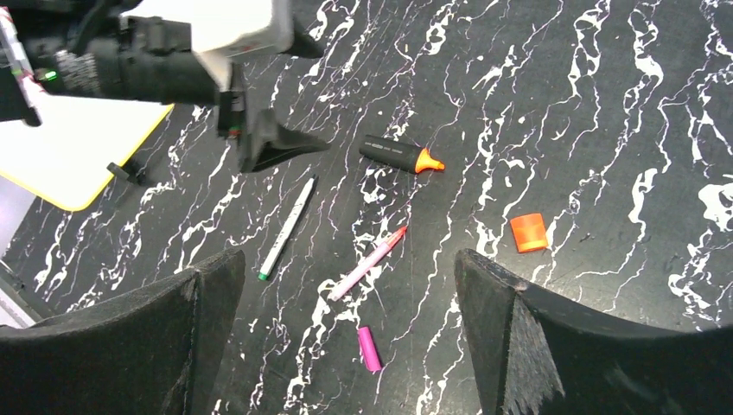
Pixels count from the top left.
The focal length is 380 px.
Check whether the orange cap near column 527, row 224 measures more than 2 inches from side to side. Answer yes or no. No
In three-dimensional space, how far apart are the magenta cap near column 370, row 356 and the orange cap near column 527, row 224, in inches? 7.5 inches
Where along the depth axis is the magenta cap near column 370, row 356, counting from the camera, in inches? 14.0 inches
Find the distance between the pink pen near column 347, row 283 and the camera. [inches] 15.1 inches
